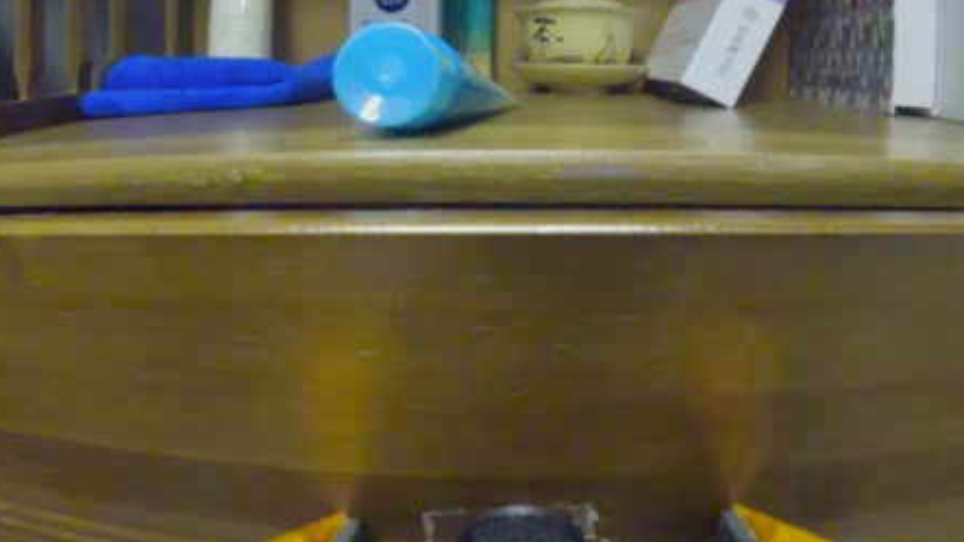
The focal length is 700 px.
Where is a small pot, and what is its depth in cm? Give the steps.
Pixel: (582, 25)
Edge pixels: (516, 19), (634, 19)
Apparent size = 634 − 516 = 118 px
Actual size ≈ 7.3 cm
Distance = focal length × actual size ÷ apparent size = 700 × 7.3 ÷ 118 = 43.3 cm
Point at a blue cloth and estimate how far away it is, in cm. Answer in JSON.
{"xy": [155, 83], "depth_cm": 34.4}
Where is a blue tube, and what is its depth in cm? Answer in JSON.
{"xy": [408, 90], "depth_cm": 17.8}
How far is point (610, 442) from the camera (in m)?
0.135
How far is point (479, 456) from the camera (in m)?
0.135
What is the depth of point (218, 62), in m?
0.352
